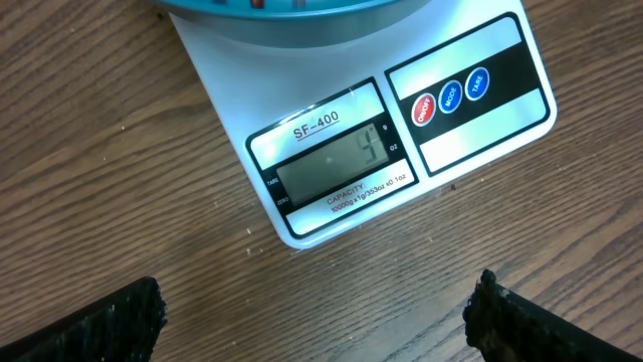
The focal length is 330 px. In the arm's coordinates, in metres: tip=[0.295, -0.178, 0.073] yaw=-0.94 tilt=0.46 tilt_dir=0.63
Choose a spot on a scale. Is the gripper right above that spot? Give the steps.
Scale: at (365, 117)
Spot straight below the gripper: (321, 245)
Gap right in the image ≈ 0.021 m
Gap up in the image ≈ 0.065 m
Image right, in the arm's axes = (cos(yaw), sin(yaw)) = (cos(-0.94), sin(-0.94)) = (0.590, -0.808)
Image up, in the arm's axes = (-sin(yaw), cos(yaw)) = (0.808, 0.590)
Move = gap right × image right + gap up × image up = 0.021 × (0.590, -0.808) + 0.065 × (0.808, 0.590) = (0.065, 0.021) m
Goal = tip + move = (0.295, -0.178) + (0.065, 0.021) = (0.360, -0.157) m
Length of the move = √(0.065² + 0.021²) = 0.068 m
Lined up (within 0.02 m)? 0.068 ≥ 0.02, so no
